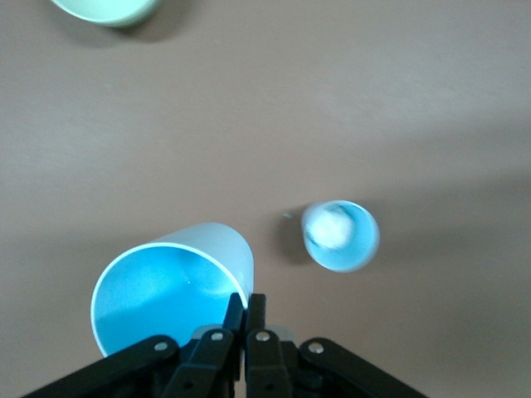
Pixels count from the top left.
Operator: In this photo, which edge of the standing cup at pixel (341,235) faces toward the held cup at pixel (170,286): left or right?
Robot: left
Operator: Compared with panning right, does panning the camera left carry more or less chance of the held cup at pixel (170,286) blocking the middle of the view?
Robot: more
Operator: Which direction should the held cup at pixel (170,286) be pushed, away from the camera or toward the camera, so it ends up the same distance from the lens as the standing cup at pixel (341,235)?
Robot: away from the camera
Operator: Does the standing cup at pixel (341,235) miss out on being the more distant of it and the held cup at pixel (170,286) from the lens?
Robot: no
